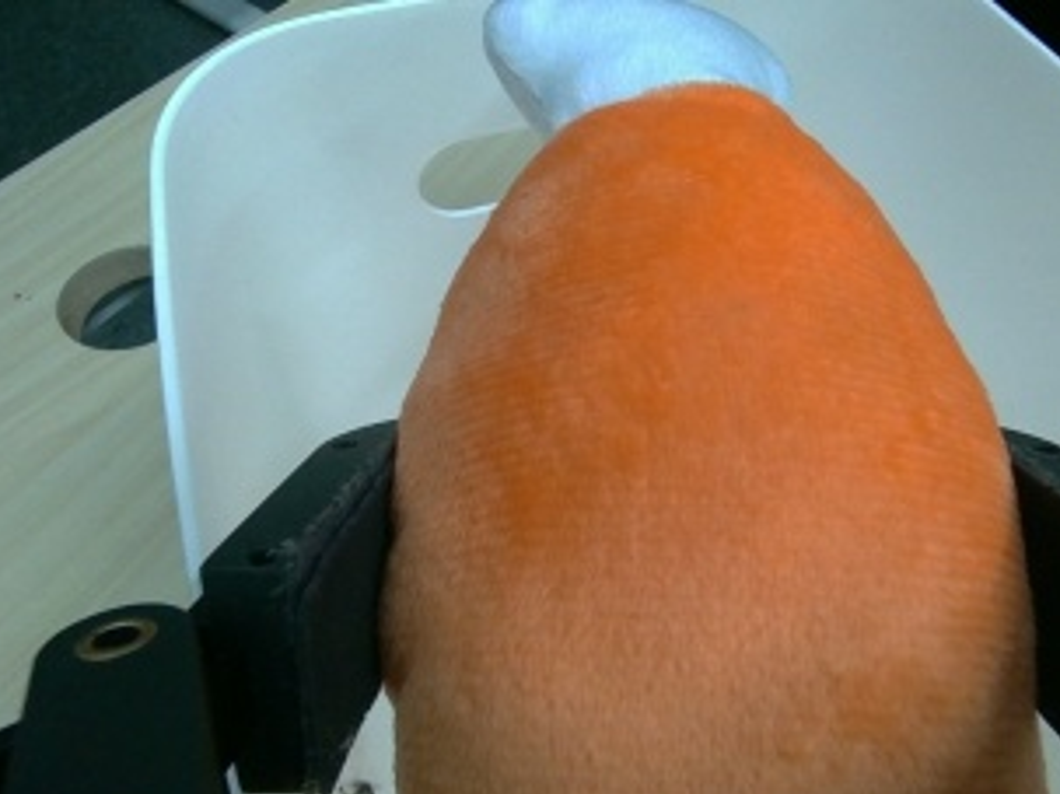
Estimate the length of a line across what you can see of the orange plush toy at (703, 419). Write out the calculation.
Physical size ≈ 6.3 cm
Opposite edges: (400, 419), (995, 419)
Size in pixels = 995 - 400 = 595 px
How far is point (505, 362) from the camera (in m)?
0.075
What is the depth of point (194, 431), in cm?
10.9
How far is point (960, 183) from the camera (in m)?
0.199
